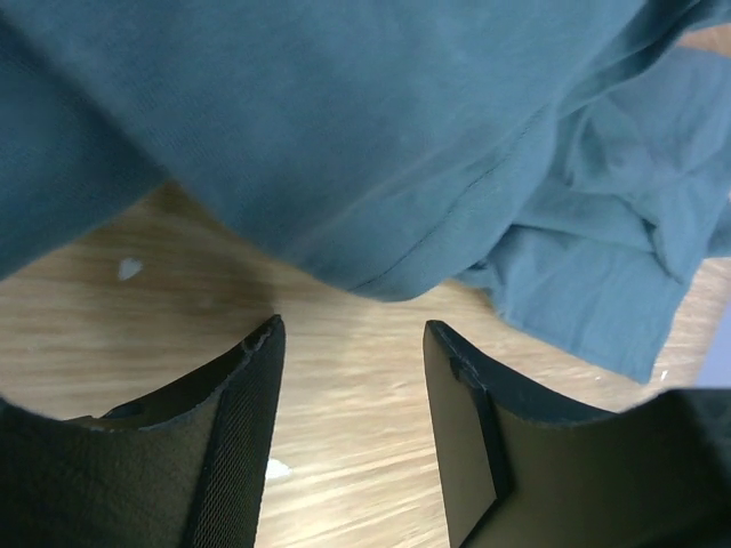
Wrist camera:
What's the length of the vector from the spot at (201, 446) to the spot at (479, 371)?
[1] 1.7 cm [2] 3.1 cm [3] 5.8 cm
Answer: [3] 5.8 cm
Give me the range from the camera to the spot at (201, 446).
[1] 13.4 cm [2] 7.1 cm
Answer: [2] 7.1 cm
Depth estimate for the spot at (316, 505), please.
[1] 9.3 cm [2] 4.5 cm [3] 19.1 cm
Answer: [3] 19.1 cm
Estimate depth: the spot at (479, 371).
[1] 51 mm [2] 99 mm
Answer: [2] 99 mm
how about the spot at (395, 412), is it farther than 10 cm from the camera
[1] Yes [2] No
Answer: [1] Yes
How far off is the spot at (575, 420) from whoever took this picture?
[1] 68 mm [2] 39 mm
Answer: [1] 68 mm
